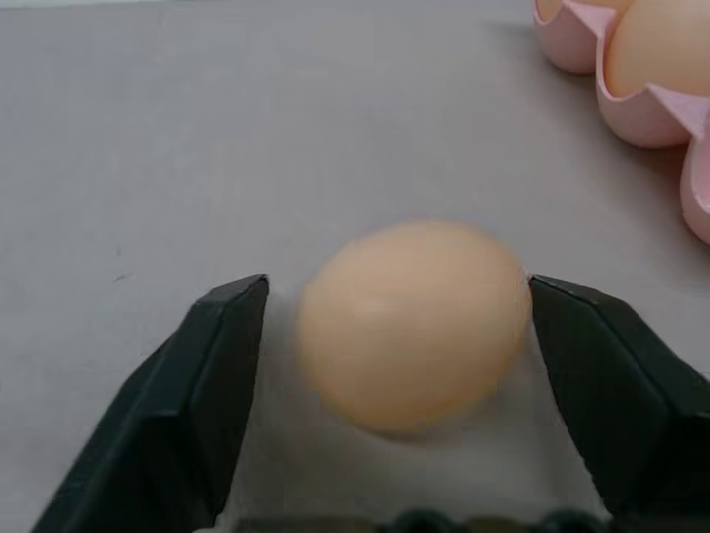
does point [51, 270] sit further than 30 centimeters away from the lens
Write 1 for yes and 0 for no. 0
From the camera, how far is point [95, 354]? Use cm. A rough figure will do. 10
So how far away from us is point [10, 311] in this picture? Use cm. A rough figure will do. 10
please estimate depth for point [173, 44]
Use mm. 173
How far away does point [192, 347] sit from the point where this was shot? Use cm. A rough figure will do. 7
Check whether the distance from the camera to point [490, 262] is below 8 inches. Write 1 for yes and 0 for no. 1
